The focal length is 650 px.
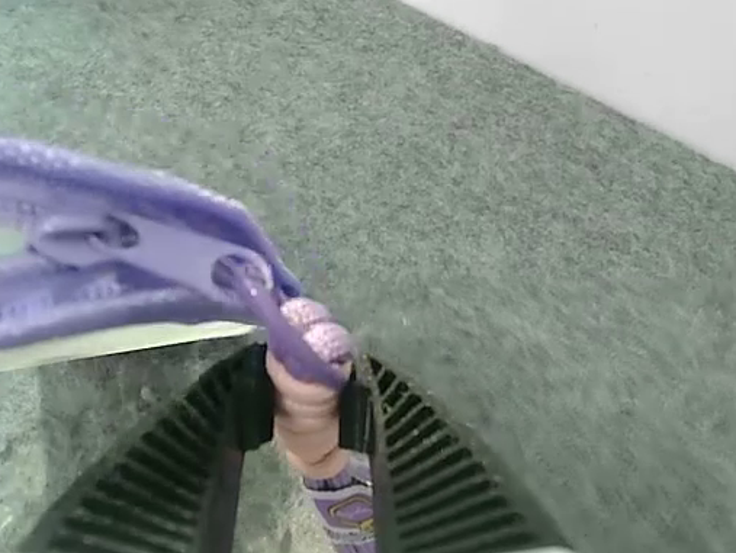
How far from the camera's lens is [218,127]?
344 millimetres

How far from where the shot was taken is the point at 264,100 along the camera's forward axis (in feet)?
1.17

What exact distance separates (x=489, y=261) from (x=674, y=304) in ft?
0.29

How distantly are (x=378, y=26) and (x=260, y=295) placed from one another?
12.70 inches

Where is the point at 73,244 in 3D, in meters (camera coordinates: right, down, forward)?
(-0.046, -0.005, 0.102)

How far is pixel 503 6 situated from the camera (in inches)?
14.93

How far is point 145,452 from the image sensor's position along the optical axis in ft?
0.32

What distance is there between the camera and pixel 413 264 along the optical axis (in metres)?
0.32

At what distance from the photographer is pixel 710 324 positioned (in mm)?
317

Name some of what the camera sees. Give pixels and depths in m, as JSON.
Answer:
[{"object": "slider", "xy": [164, 248], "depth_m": 0.106}]

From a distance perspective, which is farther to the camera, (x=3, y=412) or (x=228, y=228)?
(x=3, y=412)

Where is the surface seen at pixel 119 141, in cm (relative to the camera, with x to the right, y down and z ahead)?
(-12.8, -6.9, 33.3)

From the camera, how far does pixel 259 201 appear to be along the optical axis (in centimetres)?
32.4

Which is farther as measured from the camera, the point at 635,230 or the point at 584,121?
the point at 584,121

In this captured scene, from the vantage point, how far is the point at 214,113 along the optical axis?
34.8 cm

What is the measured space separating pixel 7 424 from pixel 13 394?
0.041 feet

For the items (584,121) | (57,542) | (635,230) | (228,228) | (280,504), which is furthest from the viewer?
(584,121)

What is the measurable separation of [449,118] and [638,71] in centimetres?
10.6
